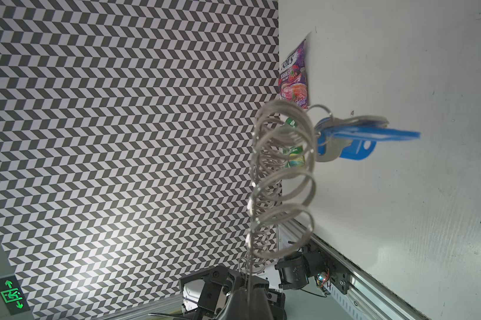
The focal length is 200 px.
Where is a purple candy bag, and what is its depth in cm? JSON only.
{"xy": [293, 87], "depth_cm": 52.6}
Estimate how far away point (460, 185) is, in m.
0.261
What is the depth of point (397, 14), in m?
0.300
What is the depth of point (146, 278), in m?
0.708
